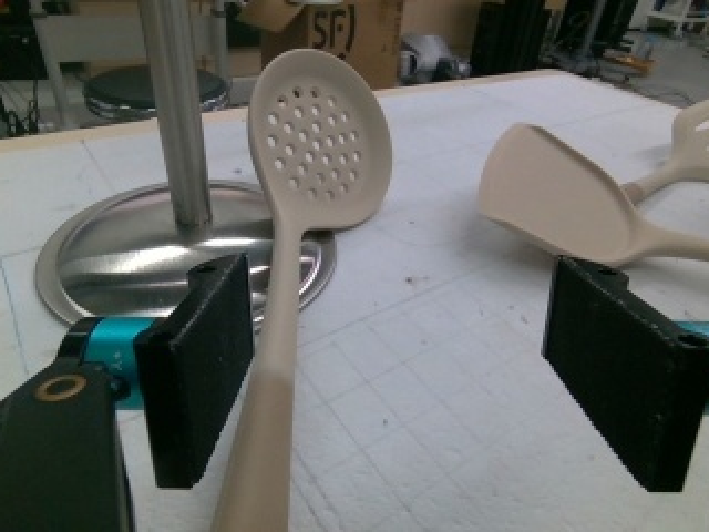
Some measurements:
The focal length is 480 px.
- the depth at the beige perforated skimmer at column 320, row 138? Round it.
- approximately 0.29 meters
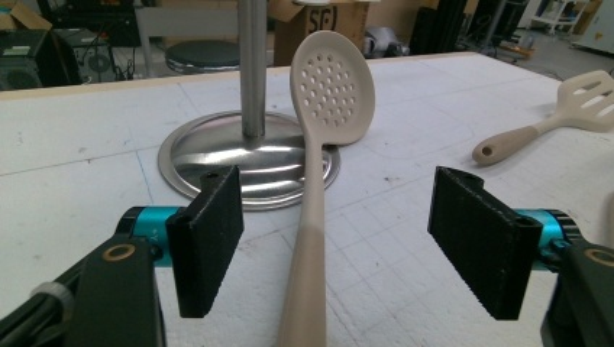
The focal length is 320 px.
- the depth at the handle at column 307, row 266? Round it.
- approximately 0.15 meters
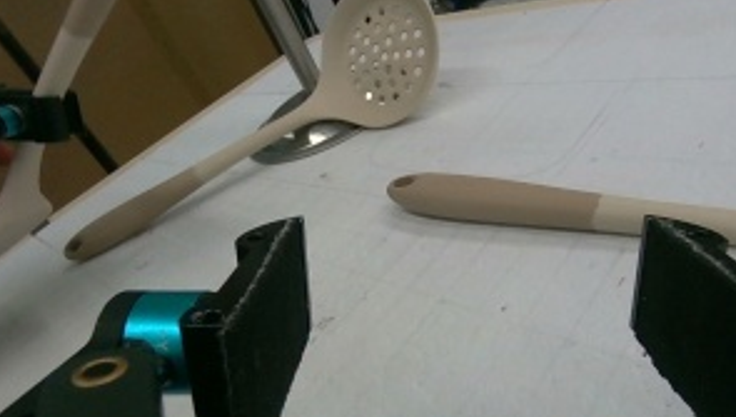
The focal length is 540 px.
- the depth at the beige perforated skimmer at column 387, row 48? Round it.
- approximately 0.39 meters
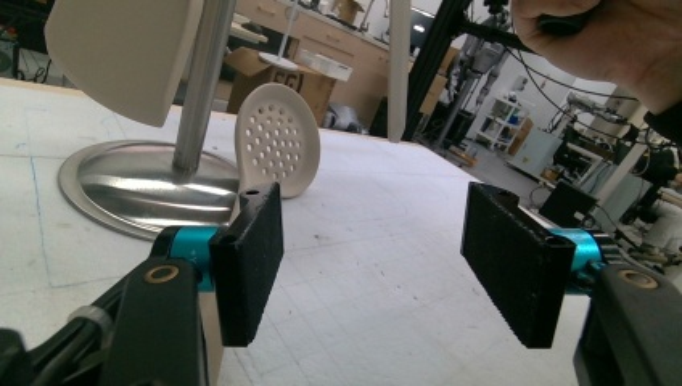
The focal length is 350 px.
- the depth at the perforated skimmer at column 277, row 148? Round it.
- approximately 0.32 meters
